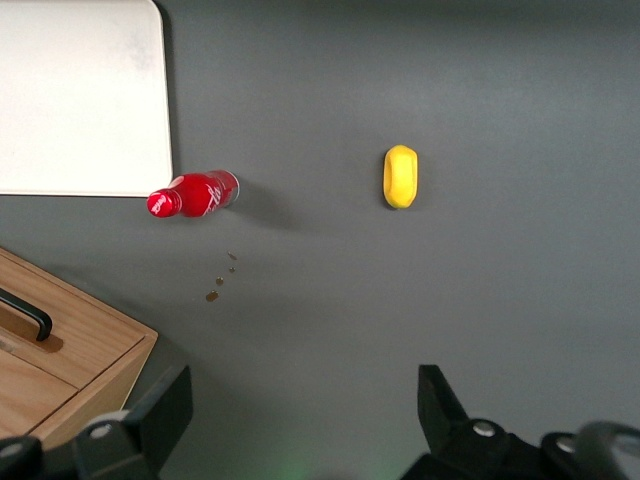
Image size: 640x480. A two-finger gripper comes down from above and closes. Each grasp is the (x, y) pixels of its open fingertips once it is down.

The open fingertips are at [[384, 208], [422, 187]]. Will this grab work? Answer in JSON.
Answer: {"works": true}

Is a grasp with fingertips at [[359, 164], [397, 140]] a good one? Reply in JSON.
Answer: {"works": false, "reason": "slips"}

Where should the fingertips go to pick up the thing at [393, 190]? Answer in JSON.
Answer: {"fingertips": [[377, 176], [421, 176]]}

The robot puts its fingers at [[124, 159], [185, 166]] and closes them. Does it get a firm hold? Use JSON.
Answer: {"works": false, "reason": "misses"}

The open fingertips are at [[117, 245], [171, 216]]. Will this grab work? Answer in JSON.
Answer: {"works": false, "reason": "finger_hits_object"}

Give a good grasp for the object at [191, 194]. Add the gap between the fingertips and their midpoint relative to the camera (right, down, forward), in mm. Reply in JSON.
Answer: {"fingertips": [[172, 175], [187, 220]], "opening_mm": 49, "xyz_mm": [-151, -44, 402]}

